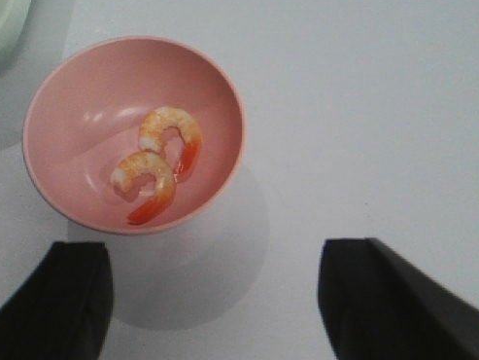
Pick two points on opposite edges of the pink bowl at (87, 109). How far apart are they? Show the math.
Actual size ≈ 13.2 cm
Edge pixels: (23, 135), (244, 135)
Size in pixels = 244 - 23 = 221 px
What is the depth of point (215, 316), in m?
0.304
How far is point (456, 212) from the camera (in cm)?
33.4
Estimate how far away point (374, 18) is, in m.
0.405
